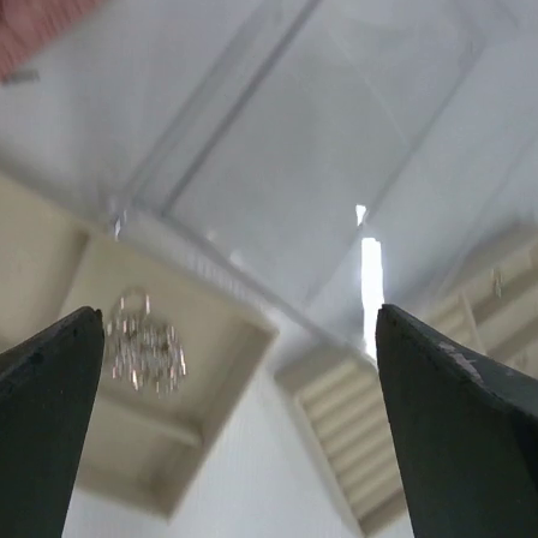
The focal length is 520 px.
If the image were cropped to keep only x < width / 2, would the jewelry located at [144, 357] be cut out?
A. yes B. no
B. no

If each half of the frame held a separate inventory, which half's inventory, right or left, would contain the jewelry?
A. left B. right
A. left

